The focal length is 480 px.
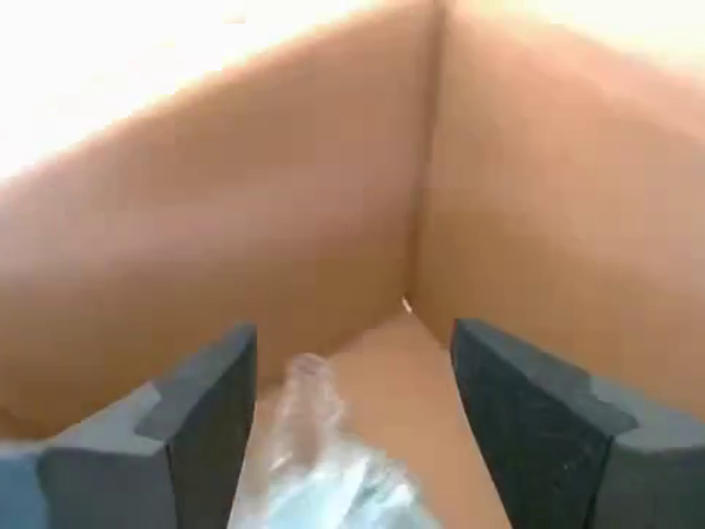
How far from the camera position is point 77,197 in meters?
0.155

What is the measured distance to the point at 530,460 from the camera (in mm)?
76

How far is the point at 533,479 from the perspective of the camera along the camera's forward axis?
7.6cm

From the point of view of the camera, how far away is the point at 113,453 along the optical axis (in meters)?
0.042

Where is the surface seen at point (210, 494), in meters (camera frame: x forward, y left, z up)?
(0.071, 0.022, -0.035)

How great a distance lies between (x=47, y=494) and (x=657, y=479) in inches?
2.33

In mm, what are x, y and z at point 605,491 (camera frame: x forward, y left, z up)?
(61, -31, -28)

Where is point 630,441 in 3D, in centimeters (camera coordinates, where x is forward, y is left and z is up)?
(6.0, -3.3, -2.1)

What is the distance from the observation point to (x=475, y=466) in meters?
0.325

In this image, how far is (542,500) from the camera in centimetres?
7.4

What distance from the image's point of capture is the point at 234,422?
0.082 meters

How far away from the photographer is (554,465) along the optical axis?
0.232 ft

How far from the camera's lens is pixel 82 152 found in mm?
146
